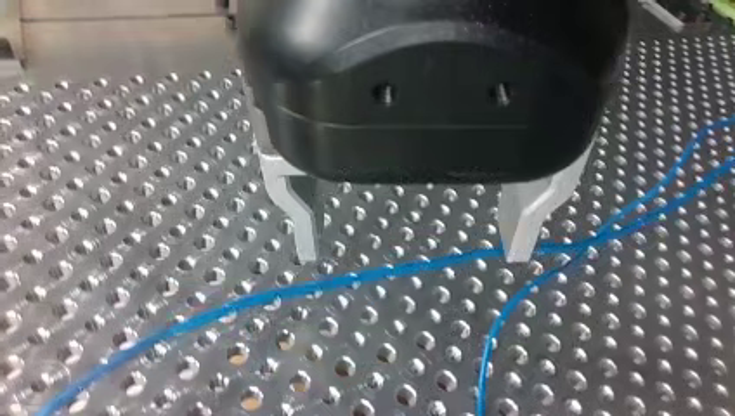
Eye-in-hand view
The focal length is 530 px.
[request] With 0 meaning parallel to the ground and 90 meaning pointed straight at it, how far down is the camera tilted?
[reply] Approximately 47°.
